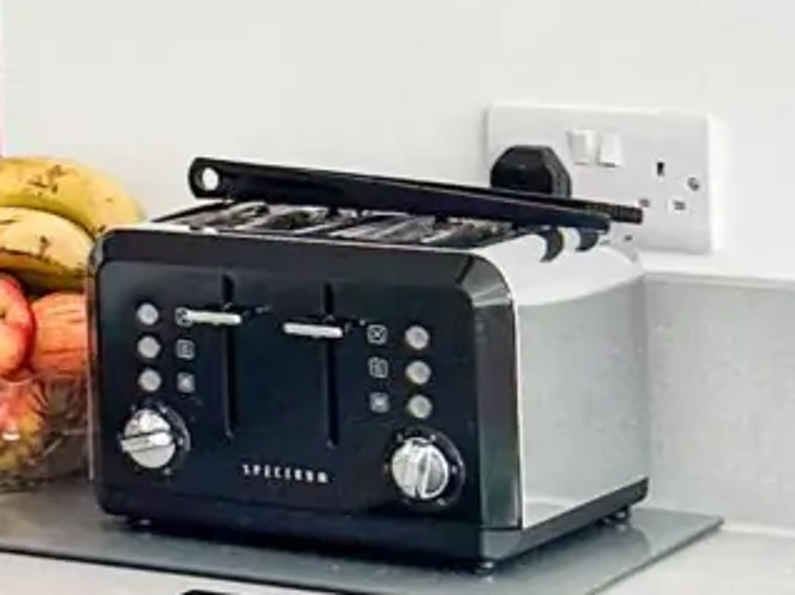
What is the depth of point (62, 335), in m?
1.67
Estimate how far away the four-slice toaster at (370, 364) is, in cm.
151.9
